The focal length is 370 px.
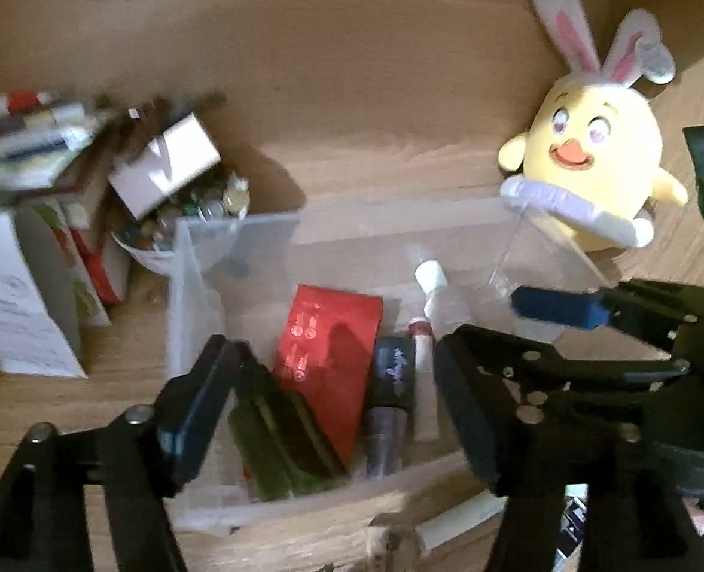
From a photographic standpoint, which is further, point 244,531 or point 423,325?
point 423,325

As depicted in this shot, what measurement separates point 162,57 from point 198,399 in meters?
0.253

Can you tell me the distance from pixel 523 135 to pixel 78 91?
0.442m

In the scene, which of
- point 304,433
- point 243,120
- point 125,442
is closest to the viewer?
point 125,442

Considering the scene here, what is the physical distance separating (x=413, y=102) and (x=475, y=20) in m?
0.105

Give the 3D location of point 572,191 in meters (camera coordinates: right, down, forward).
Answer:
(0.202, -0.080, 0.283)

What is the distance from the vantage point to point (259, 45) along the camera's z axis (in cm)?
22.9

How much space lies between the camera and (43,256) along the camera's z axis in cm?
15.0

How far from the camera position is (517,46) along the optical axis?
288 mm

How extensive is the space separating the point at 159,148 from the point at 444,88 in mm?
258

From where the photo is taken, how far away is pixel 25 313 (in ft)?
0.486

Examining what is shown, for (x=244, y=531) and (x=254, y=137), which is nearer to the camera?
(x=244, y=531)

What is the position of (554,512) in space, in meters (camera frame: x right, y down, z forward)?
(0.036, 0.041, 0.049)

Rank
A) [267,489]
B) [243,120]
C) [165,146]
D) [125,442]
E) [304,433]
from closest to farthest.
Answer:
[125,442], [267,489], [304,433], [165,146], [243,120]

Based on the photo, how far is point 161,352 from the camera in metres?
0.223

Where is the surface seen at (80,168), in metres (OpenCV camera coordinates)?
(-0.157, -0.064, 0.163)

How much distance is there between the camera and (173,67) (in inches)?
8.54

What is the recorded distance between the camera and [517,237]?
284 mm

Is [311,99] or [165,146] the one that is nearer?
[165,146]

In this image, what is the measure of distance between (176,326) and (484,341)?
134mm

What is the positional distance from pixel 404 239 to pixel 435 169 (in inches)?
6.23

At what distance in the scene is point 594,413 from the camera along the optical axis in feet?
0.298

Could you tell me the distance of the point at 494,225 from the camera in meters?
0.274
